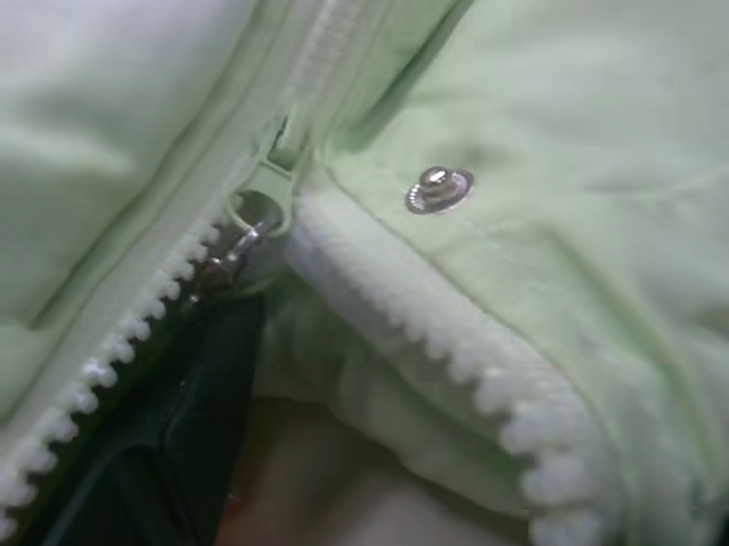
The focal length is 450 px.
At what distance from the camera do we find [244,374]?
0.242 feet

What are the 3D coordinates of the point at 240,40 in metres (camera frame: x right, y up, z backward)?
(-0.021, 0.040, -0.076)

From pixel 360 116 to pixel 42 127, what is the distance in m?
0.052

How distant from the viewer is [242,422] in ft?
0.244

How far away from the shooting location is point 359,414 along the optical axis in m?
0.084

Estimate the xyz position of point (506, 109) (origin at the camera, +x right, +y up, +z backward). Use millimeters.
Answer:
(26, 30, -81)

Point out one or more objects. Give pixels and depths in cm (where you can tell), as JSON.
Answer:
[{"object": "zipper slider", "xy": [255, 211]}, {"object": "silver snap button", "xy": [440, 187], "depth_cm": 7.6}]

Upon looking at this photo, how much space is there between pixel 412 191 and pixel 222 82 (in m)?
0.038

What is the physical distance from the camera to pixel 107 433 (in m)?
0.060

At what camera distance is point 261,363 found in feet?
0.297

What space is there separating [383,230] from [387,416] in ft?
0.110

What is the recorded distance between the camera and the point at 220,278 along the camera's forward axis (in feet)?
0.251

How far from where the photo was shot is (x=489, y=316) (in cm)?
6.6

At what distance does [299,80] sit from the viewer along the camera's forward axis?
7.9 cm

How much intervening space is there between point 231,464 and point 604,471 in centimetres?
5.8
